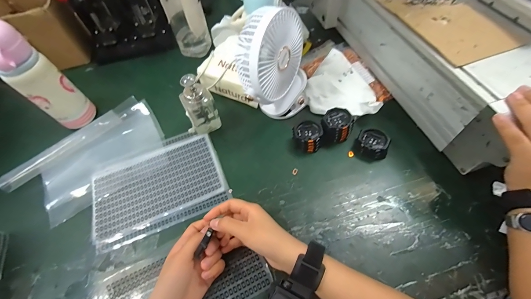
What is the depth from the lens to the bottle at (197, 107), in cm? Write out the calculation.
Opposite edges: (190, 73), (206, 133)
Real span across the line of sight ≈ 11.8 cm
Apparent span = √((206 − 190)² + (133 − 73)²) = 62 px
Focal length ≈ 240 px
Distance = focal length × real span / apparent span = 240 × 11.8 / 62 = 45.7 cm
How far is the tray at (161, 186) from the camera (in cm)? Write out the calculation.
Opposite edges: (92, 216), (220, 165)
Real span across the line of sight ≈ 24.8 cm
Apparent span = √((220 − 92)² + (216 − 165)²) = 138 px
Distance = focal length × real span / apparent span = 240 × 24.8 / 138 = 43.1 cm
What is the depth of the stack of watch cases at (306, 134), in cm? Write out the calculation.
Opposite edges: (307, 120), (307, 153)
Real span across the line of sight ≈ 6.2 cm
Apparent span = 153 − 120 = 33 px
Distance = focal length × real span / apparent span = 240 × 6.2 / 33 = 45.1 cm
